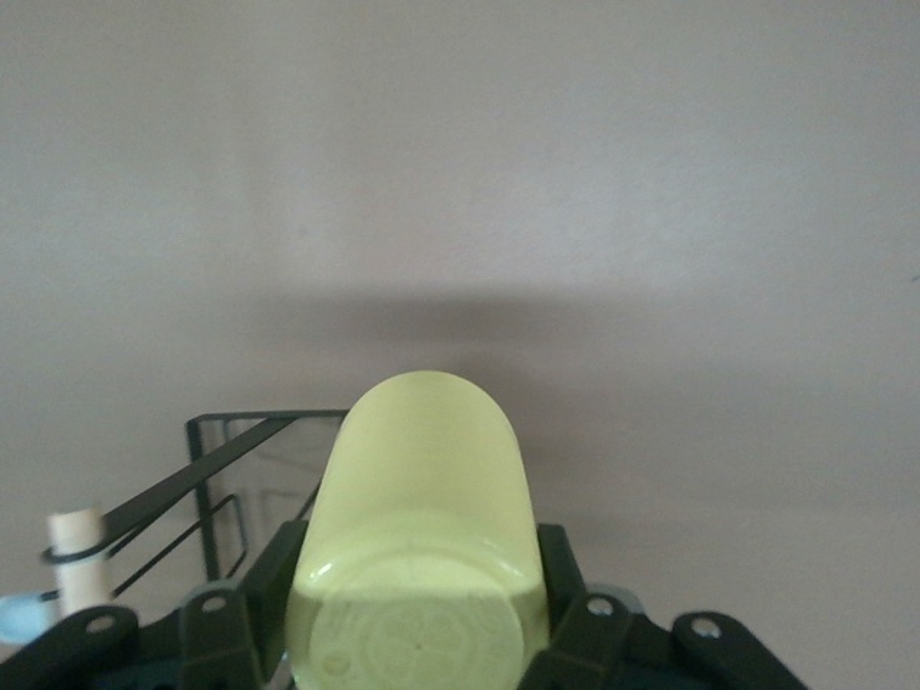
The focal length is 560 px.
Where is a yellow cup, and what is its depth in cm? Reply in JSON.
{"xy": [420, 595], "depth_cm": 10.8}
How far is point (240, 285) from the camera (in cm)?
34.5
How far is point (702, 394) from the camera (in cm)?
32.1
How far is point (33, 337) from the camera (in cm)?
36.8
